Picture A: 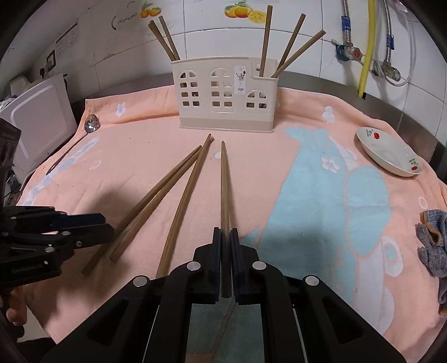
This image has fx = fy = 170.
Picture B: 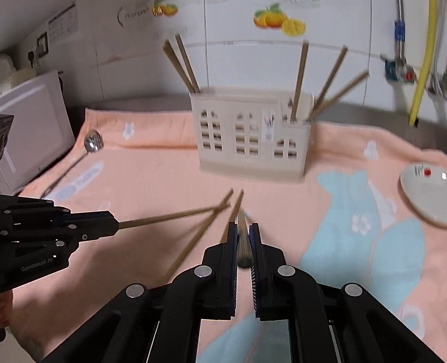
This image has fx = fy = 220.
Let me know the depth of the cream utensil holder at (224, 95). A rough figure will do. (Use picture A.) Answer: Approximately 27 cm.
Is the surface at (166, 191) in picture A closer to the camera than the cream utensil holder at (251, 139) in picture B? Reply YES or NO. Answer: YES.
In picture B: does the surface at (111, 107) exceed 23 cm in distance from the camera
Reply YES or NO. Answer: YES.
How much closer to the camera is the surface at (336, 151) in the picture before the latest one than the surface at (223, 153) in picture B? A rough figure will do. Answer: 10 cm.
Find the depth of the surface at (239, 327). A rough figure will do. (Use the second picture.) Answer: Approximately 18 cm.
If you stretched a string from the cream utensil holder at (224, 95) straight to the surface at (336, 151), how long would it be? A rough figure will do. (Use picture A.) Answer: Approximately 22 cm.
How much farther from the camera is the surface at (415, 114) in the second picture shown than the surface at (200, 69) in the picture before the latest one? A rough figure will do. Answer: 7 cm.
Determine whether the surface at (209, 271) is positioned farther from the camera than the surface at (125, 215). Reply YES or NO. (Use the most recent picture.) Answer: NO.
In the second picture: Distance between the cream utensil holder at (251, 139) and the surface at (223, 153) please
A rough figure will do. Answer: Approximately 6 cm.
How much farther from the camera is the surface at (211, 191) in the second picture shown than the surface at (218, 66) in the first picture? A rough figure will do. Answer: 12 cm.
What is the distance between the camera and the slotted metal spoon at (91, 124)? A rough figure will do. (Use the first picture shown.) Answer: Approximately 39 cm.
